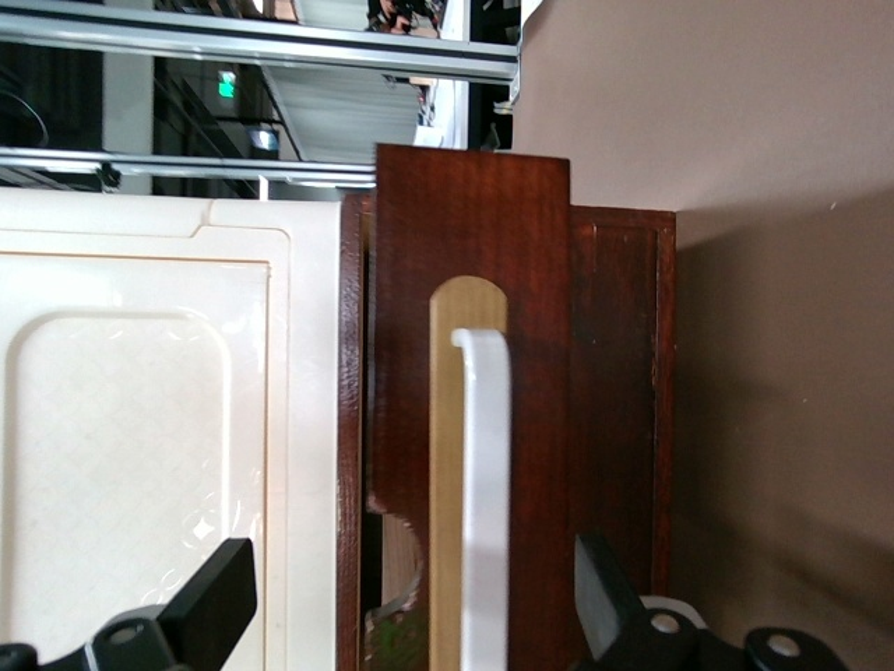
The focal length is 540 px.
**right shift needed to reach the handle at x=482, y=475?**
Yes

